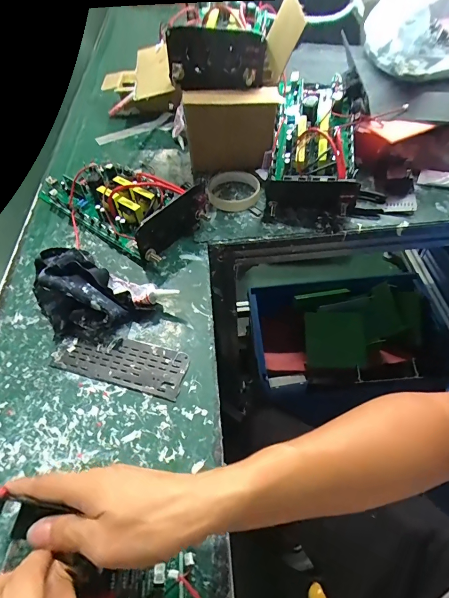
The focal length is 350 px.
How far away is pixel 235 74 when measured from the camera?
0.481 metres

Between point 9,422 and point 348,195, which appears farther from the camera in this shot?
point 348,195

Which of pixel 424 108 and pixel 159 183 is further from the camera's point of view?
pixel 424 108

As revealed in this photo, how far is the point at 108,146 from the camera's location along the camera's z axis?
67.4cm

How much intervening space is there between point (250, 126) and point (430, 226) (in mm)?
310

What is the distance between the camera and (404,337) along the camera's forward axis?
102.5 centimetres

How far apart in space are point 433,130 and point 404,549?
0.583 meters

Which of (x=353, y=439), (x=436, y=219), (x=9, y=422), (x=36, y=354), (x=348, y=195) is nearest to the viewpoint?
(x=353, y=439)

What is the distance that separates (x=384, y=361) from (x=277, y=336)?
0.314 metres

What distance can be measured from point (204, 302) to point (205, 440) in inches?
6.75

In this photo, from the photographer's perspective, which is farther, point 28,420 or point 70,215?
point 70,215

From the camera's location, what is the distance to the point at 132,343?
413 mm

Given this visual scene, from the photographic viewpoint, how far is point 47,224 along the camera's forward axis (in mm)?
541

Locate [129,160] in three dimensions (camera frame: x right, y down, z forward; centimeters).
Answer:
(-17.8, -26.1, 64.7)

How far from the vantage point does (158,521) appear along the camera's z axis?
0.705 ft

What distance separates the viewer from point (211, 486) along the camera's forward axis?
9.37 inches

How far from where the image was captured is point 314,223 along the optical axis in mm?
535

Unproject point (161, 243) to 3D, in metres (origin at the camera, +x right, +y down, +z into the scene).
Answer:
(-0.092, -0.082, 0.507)

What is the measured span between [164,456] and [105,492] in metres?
0.119

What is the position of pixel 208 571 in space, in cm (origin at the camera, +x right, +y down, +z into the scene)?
(-1.3, 22.6, 28.6)

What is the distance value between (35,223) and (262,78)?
0.408 meters

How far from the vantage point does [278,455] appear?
0.263m

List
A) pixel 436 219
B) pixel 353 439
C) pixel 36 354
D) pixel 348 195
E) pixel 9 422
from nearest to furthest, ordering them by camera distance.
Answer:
pixel 353 439 < pixel 9 422 < pixel 36 354 < pixel 348 195 < pixel 436 219
